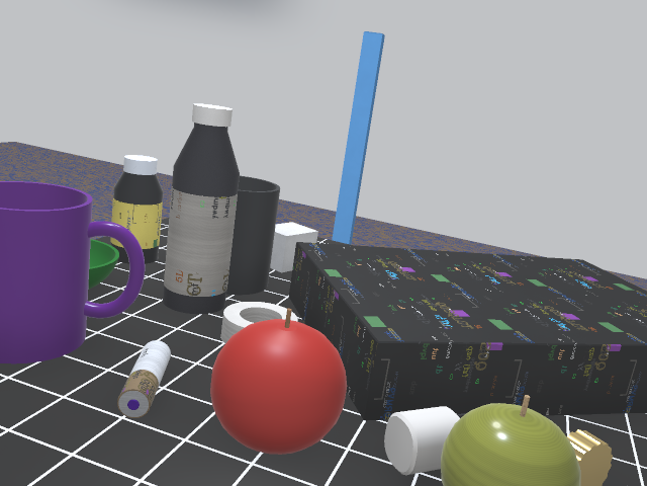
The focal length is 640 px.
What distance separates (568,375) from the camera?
42.5 centimetres

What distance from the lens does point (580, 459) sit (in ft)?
1.06

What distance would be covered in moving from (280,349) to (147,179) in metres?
0.33

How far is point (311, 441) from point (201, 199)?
0.735ft

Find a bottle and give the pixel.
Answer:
(201, 216)

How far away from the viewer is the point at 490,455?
0.28 metres

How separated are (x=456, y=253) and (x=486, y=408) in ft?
1.00

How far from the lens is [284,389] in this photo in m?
0.31

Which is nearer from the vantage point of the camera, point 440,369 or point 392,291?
point 440,369

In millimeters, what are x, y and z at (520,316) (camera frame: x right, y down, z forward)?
(141, 52, 457)

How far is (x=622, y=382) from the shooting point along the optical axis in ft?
1.45

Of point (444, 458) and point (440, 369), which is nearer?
point (444, 458)

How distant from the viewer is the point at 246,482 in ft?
1.04

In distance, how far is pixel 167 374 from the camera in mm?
411

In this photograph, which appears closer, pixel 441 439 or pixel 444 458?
pixel 444 458

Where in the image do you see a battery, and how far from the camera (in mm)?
[144,380], 364 mm

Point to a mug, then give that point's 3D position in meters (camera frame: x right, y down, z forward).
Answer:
[53,270], at (-0.166, 0.017, 0.391)

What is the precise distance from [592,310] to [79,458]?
14.94 inches

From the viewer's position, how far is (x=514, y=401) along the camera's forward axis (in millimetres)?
419

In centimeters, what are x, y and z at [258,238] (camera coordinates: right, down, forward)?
(-5.7, -0.4, 55.8)
